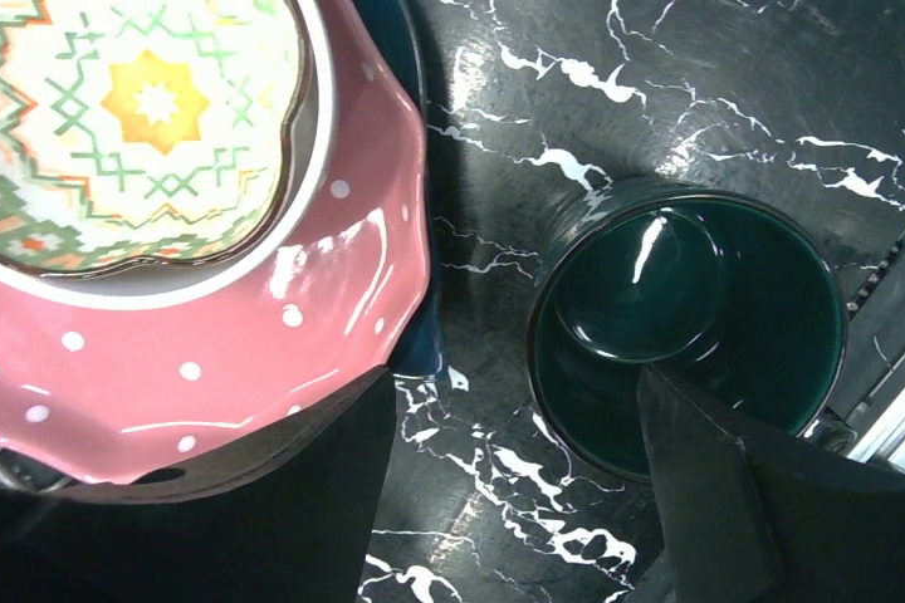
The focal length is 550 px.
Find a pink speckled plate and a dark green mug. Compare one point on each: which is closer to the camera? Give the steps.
Pink speckled plate: at (130, 388), depth ≈ 19.8 cm
Dark green mug: at (685, 279), depth ≈ 22.7 cm
Comparison: 19.8 < 22.7
Closer to the camera: pink speckled plate
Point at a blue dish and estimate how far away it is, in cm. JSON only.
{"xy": [419, 357], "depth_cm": 21.0}
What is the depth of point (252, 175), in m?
0.16
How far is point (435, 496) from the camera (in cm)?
26.6
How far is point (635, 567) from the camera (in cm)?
27.8
